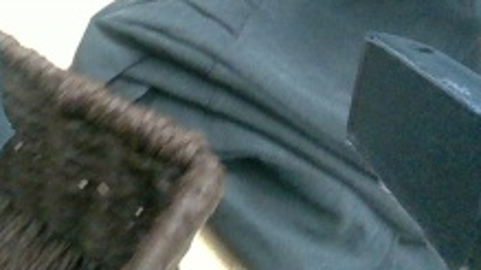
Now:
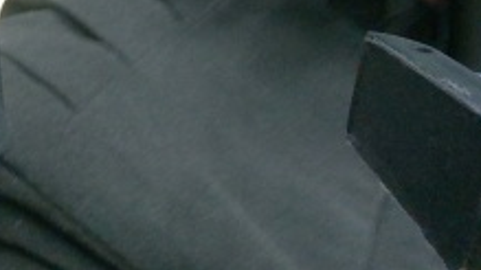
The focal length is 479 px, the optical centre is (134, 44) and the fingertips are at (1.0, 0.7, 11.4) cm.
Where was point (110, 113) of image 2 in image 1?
[256, 38]
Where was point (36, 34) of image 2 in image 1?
out of view
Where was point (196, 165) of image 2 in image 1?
[314, 72]
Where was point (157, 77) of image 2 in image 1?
[275, 17]
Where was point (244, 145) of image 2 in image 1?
[343, 60]
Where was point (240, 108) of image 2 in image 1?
[336, 36]
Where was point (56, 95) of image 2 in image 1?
[222, 25]
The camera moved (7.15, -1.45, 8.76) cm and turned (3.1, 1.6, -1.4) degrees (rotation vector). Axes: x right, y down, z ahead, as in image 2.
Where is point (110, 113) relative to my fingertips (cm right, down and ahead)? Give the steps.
In image 1: (256, 38)
Lens distortion: small
With the camera's turn undone = (256, 38) rotated by (-3.1, -1.6, 1.4) degrees = (242, 67)
Shift in x = 242 - 110 = 132 px
Pixels from centre = 242 - 134 = 108 px
Depth = (focal length * move right - pixels from centre * move ahead) / shift = (479 * 7.15 - 108 * 8.76) / 132 = (3424.85 - 946.08) / 132 = 2478.77 / 132 = 18.8 cm
Right of the camera = (x - centre x) * depth / focal length = (110 - 134) * 18.8 / 479 = -0.9 cm
Down from the camera = (y - centre y) * depth / focal length = (113 - 44) * 18.8 / 479 = 2.7 cm
From the fingertips = (right, down, depth) - fingertips = (-0.9, 2.7, 18.8) - (1.0, 0.7, 11.4) = (-1.9, 2.0, 7.4) cm
Between the fingers? no
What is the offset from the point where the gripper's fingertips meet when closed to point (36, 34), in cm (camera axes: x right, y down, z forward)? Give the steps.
In image 1: out of view, so can't triangulate
Depth ~ 22.0 cm
Right of the camera = (x - centre x) * depth / focal length = (36 - 134) * 22.0 / 479 = -4.5 cm
Down from the camera = (y - centre y) * depth / focal length = (34 - 44) * 22.0 / 479 = -0.5 cm
From the fingertips = (right, down, depth) - fingertips = (-4.5, -0.5, 22.0) - (1.0, 0.7, 11.4) = (-5.5, -1.2, 10.6) cm
Between the fingers? no
